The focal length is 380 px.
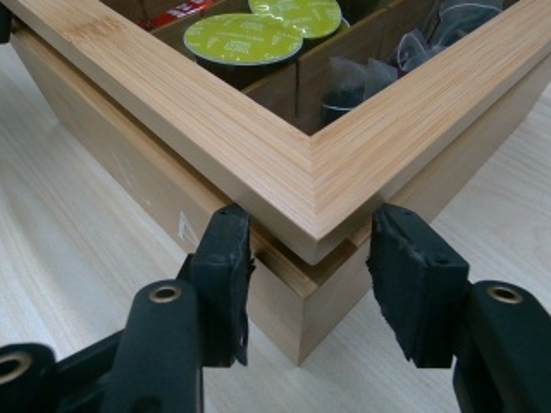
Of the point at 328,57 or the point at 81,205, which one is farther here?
the point at 81,205

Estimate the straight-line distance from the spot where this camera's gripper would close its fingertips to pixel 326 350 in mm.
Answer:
79

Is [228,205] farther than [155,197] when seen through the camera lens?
No

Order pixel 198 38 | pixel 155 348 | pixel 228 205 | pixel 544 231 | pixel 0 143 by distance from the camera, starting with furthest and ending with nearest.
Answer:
pixel 0 143, pixel 544 231, pixel 198 38, pixel 228 205, pixel 155 348

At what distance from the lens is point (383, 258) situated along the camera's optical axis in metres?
0.09

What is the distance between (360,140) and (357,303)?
0.340 feet

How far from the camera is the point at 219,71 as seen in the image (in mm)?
159

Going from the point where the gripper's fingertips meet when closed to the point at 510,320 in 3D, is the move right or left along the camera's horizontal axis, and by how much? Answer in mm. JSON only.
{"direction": "right", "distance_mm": 28}

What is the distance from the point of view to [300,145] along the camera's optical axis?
94mm

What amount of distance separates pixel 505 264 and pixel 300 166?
0.15 m

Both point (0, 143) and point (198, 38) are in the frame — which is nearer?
point (198, 38)

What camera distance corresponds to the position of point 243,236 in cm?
8.0

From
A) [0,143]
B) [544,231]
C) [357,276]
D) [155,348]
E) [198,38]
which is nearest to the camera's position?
[155,348]

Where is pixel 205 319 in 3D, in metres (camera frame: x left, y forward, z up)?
(0.013, 0.071, -0.022)

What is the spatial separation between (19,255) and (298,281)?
17.6cm

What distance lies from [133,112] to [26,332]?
0.12m

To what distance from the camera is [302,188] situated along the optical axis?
0.09 meters

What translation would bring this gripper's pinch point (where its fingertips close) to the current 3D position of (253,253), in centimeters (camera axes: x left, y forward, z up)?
(1.5, -1.6, -0.6)

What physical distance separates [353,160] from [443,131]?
0.094 feet

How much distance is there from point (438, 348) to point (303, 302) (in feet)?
0.10

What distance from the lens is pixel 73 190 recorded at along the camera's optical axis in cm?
22.4

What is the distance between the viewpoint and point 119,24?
5.64 inches

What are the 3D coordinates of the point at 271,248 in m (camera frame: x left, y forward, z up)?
(0.001, 0.095, -0.011)

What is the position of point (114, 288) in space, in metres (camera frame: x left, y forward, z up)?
(0.079, 0.185, -0.040)

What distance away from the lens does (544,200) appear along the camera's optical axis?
212mm

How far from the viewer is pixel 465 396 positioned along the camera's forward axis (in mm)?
67

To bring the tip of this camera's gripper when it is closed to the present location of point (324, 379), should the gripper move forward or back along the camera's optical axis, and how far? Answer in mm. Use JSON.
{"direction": "forward", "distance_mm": 45}
